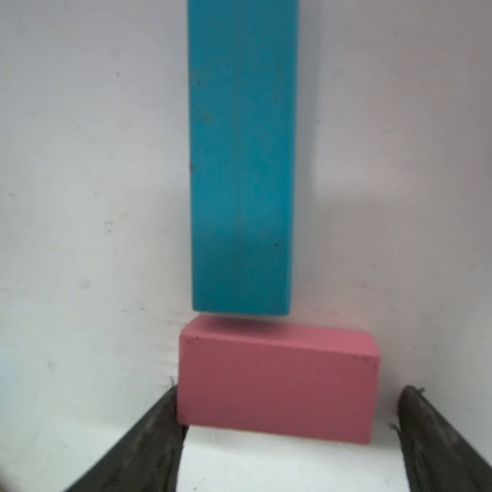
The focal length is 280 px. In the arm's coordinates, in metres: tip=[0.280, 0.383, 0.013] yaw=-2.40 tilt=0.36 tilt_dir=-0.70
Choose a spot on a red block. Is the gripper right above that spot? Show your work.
Red block: pixel (278, 378)
Going straight down, the gripper lands at: (298, 405)
Error right in the image ≈ -0.006 m
Error up in the image ≈ 0.019 m
Image right, in the arm's axes = (cos(yaw), sin(yaw)) = (cos(-2.40), sin(-2.40)) = (-0.737, -0.675)
Image up, in the arm's axes = (-sin(yaw), cos(yaw)) = (0.675, -0.737)
Move = error right × image right + error up × image up = -0.006 × (-0.737, -0.675) + 0.019 × (0.675, -0.737) = (0.017, -0.010) m
Goal = tip + move = (0.280, 0.383) + (0.017, -0.010) = (0.297, 0.373) m
Distance to move = √(0.017² + (-0.010)²) = 0.01972 m
Lined up (within 0.02 m)? 0.01972 < 0.02, so yes
